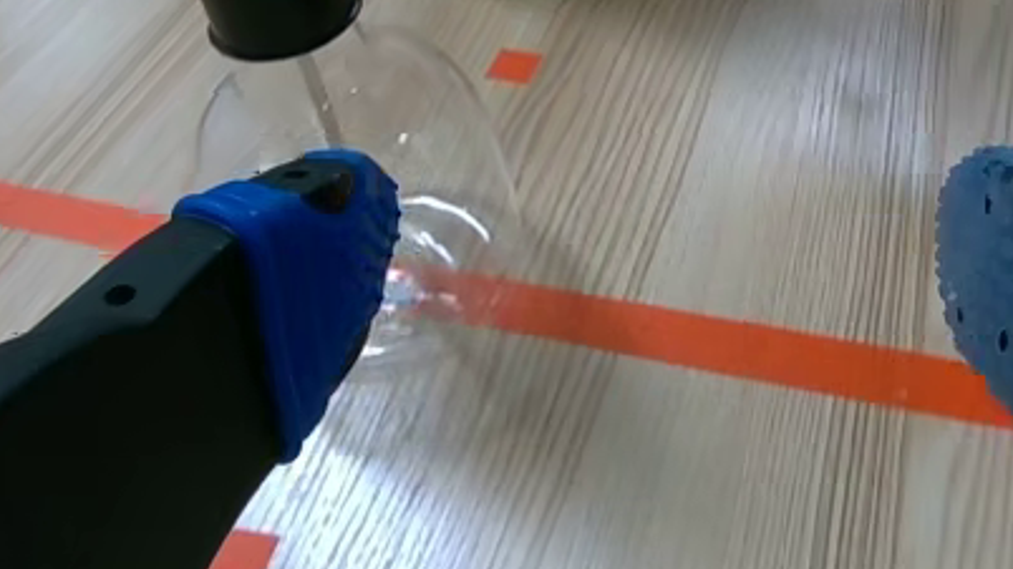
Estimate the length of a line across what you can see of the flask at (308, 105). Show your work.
Real span ≈ 7.3 cm
Edge pixels: (196, 170), (423, 41)
Span in pixels = √((423 - 196)² + (170 - 41)²) = 261 px
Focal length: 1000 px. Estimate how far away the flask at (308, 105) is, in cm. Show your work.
Distance = focal length × real span / span in pixels = 1000 × 7.3 / 261 = 28.0 cm
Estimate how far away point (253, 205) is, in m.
0.102
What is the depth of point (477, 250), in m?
0.346
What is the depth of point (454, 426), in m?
0.298
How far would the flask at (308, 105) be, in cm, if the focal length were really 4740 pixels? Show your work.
Distance = focal length × real span / span in pixels = 4740 × 7.3 / 261 = 132.6 cm
